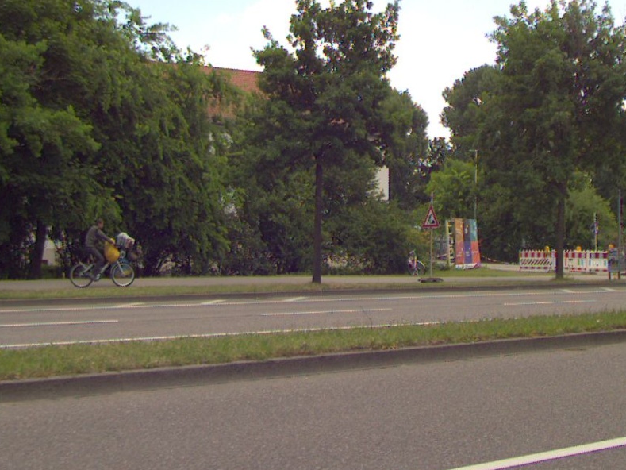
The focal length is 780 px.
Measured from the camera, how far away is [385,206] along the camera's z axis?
36272mm

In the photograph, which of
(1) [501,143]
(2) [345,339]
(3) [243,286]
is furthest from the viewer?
(1) [501,143]

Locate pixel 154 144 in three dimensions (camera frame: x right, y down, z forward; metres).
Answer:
(-5.28, -2.88, 25.81)

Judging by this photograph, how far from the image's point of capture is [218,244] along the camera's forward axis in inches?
1175

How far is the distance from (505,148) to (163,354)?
22067 millimetres

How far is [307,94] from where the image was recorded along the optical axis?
924 inches

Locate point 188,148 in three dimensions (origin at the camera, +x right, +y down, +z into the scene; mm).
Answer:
(-4238, -2817, 26496)

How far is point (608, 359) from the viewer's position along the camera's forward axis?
8.43m

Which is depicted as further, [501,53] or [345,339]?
[501,53]

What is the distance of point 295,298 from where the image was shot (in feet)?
56.1

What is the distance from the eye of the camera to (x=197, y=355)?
7344 mm

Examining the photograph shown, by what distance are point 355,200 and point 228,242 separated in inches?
410

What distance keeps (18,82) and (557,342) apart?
13.8 metres

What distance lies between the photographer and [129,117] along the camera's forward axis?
2659 centimetres

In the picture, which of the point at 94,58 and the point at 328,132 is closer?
the point at 328,132

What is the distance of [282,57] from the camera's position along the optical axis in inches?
861

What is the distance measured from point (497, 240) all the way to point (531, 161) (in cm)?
3283

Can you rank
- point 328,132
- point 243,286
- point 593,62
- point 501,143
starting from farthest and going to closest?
point 501,143
point 593,62
point 328,132
point 243,286

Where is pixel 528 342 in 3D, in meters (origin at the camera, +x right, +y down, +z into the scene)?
(2.56, 1.22, 9.33)

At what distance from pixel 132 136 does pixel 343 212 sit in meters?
10.9

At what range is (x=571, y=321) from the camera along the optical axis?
10031mm

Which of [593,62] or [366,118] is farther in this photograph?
[593,62]

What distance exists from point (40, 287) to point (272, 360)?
11.9 meters
